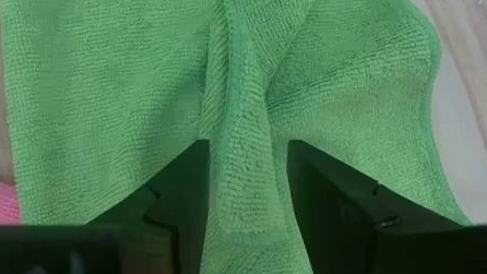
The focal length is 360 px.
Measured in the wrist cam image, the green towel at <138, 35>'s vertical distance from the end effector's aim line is 0.8 in up.
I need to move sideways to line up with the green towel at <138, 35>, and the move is 1.9 in left.
